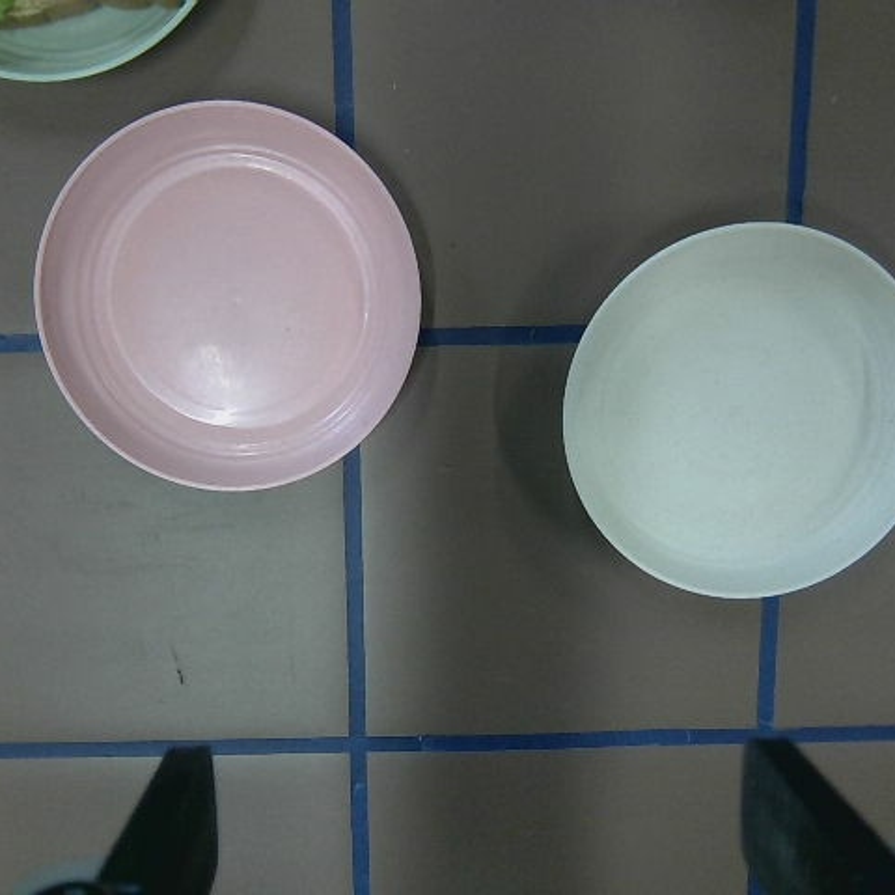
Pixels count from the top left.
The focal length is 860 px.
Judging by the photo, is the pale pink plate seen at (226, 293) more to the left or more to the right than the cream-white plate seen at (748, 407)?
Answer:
left
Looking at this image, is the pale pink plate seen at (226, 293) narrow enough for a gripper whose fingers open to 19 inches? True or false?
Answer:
true
